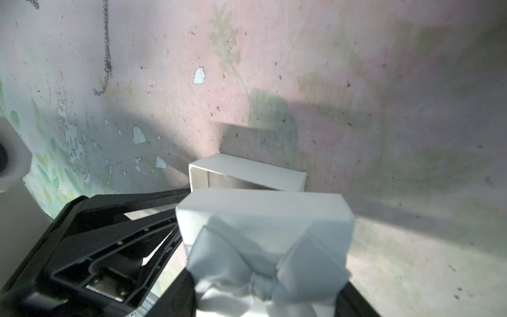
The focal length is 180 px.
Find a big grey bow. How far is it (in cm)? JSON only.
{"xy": [310, 276], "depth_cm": 6.1}
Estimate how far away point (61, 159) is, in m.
0.29
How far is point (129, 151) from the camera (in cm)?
19.9
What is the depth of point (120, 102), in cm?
18.1
